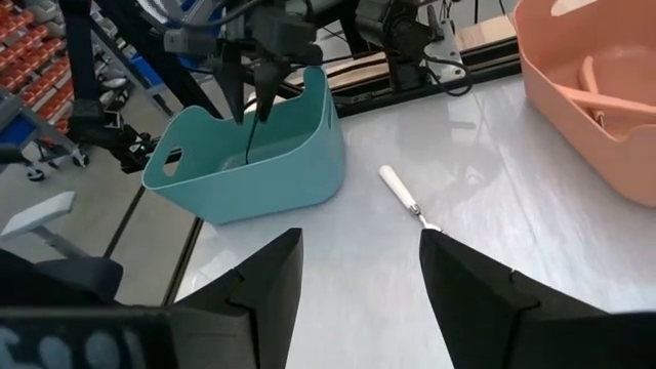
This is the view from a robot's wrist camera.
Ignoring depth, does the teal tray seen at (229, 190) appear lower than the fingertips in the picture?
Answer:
No.
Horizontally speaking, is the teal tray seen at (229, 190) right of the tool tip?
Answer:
no
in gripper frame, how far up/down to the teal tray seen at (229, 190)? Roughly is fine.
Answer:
Go 10 cm down.
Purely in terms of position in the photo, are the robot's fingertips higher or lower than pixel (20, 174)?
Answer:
In the photo, the robot's fingertips appear lower than pixel (20, 174).
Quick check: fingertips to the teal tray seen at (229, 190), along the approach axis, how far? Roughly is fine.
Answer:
It's 30 cm.
